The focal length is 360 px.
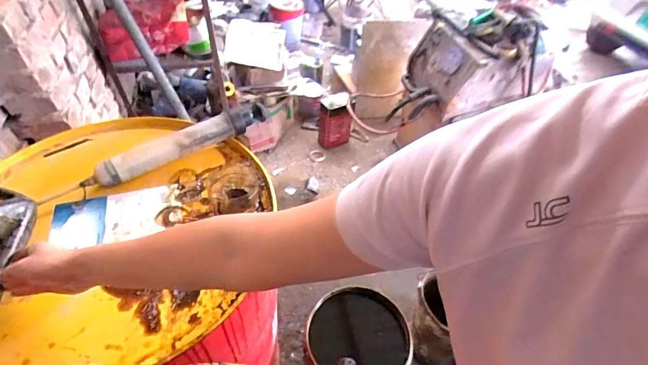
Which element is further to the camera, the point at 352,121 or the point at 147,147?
the point at 352,121

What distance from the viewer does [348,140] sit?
2156 millimetres

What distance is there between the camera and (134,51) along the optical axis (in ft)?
4.779

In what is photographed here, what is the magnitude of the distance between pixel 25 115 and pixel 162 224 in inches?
23.57

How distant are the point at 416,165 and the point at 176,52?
160.2 cm

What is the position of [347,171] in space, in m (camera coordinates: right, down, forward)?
(0.130, -0.060, 1.998)

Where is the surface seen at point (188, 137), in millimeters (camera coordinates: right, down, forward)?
(-284, -94, 748)

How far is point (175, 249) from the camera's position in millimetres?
398

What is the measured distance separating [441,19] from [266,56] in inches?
35.56

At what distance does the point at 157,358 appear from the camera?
0.507m

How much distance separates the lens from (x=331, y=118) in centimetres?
202.1

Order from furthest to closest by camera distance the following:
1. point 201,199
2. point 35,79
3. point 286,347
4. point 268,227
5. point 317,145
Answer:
point 317,145 > point 286,347 > point 35,79 > point 201,199 > point 268,227

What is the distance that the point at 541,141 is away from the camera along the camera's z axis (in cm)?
20.0

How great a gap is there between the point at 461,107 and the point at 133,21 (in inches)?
54.32

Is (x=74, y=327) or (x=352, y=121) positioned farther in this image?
(x=352, y=121)

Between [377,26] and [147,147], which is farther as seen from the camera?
[377,26]

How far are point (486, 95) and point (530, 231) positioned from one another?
154.4cm

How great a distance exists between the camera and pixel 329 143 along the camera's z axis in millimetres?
2119

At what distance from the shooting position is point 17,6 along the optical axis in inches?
32.00

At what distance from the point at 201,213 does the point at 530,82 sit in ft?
5.091

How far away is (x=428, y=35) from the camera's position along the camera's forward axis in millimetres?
1710

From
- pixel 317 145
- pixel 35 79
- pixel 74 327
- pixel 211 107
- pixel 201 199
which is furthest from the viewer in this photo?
pixel 317 145

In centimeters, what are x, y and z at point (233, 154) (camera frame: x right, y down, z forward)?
(-20.4, -6.2, 80.5)
